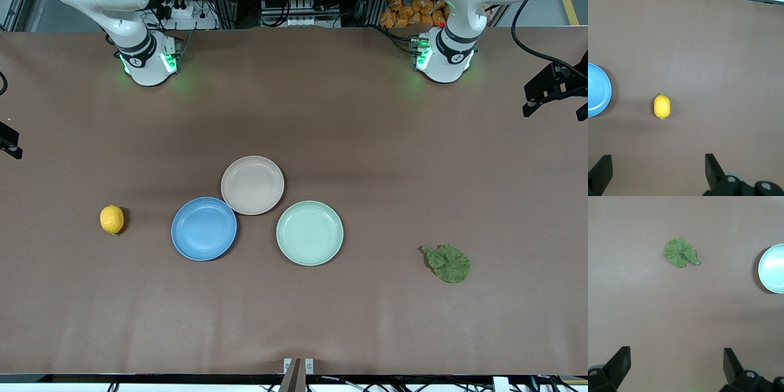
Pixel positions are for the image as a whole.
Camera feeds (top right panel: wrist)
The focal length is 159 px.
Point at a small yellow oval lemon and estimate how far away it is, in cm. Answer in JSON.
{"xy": [662, 106], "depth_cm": 53.8}
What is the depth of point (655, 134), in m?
0.606
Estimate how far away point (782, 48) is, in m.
0.600
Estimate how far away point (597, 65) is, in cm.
57.9
